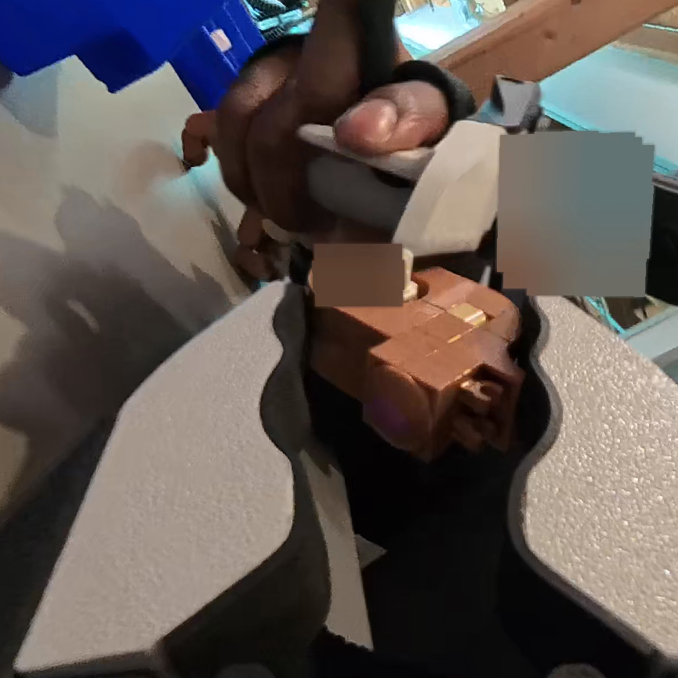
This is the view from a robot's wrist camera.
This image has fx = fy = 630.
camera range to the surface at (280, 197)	22.8 centimeters.
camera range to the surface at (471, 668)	26.6 centimeters.
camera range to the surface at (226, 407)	9.5 centimeters.
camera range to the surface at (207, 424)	9.2 centimeters.
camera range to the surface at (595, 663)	6.2 centimeters.
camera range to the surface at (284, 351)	10.6 centimeters.
